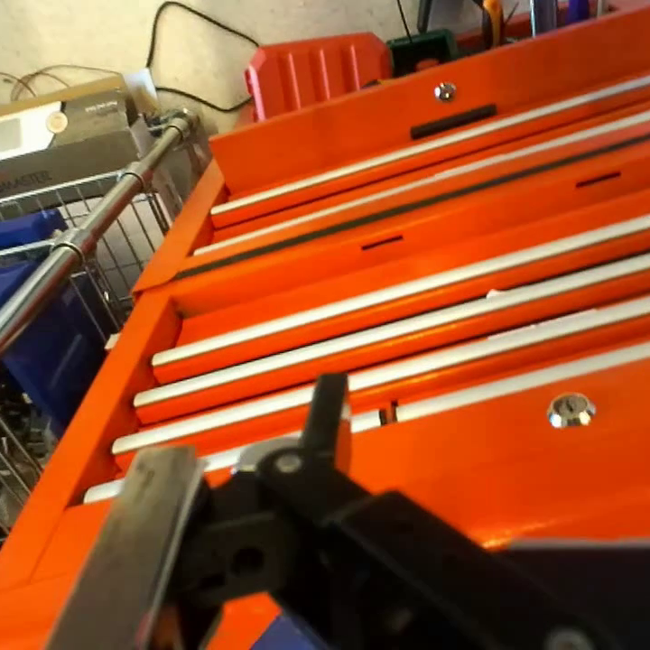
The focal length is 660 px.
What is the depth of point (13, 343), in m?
0.535
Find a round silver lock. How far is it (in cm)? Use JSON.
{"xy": [571, 410], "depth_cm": 30.8}
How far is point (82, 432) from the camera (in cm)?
41.9
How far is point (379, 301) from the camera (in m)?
0.470
